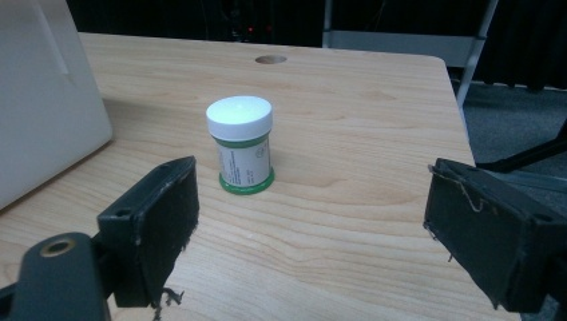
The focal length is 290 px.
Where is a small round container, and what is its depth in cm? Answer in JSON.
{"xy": [238, 115], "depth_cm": 17.1}
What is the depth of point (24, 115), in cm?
18.5
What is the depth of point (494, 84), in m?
1.772
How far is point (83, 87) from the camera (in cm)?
21.8
